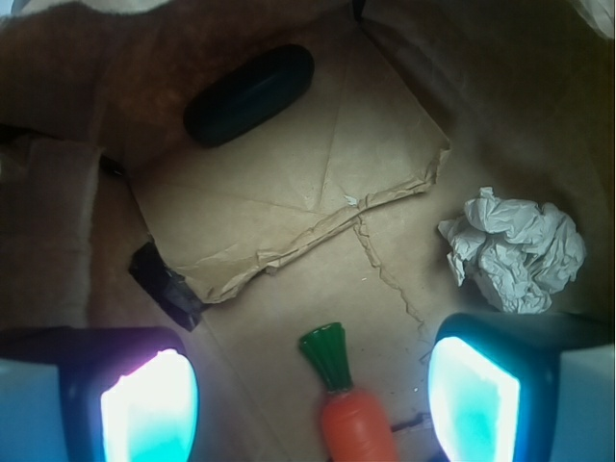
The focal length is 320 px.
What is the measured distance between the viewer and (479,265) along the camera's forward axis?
12.3cm

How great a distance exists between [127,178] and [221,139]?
57mm

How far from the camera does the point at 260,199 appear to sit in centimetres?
16.0

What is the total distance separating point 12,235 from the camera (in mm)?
80

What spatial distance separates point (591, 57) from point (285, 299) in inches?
5.83

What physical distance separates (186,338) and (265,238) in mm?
65

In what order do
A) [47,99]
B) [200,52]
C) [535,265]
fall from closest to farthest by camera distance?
[47,99]
[535,265]
[200,52]

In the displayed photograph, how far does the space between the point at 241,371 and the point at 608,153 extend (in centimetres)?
18.0

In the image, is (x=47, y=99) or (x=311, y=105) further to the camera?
(x=311, y=105)

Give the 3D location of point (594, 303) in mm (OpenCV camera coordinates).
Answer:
(139, 31, 132)

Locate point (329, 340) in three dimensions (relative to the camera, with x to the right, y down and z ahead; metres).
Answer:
(0.017, 0.048, 0.145)

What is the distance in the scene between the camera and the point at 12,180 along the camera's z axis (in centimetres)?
7.9

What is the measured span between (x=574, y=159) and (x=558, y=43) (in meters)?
0.048

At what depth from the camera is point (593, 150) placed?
0.109m

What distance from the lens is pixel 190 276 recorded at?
13.8 centimetres

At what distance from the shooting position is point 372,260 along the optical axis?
15.4 centimetres

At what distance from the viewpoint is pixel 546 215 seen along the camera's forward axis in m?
0.114

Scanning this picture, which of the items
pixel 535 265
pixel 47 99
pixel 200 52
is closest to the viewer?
pixel 47 99

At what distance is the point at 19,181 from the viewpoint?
81 mm

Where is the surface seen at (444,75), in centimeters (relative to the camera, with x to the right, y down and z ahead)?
(7.3, -7.7, 14.7)

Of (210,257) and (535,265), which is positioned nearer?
(535,265)

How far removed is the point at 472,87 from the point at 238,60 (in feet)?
0.368
